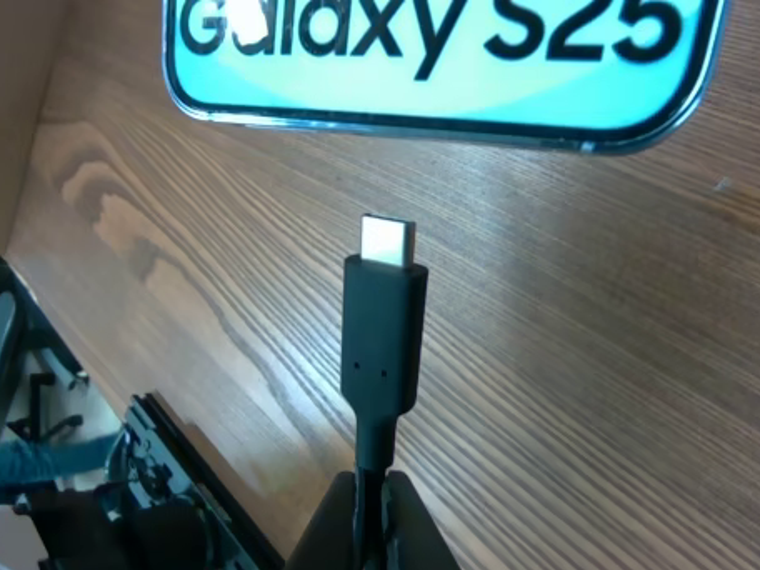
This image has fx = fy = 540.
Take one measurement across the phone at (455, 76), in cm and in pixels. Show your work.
Real size ≈ 6.9 cm
Opposite edges: (165, 76), (707, 76)
Size in the image = 707 − 165 = 542 px
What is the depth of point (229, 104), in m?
0.075
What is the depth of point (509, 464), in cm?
30.9
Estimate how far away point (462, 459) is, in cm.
32.6
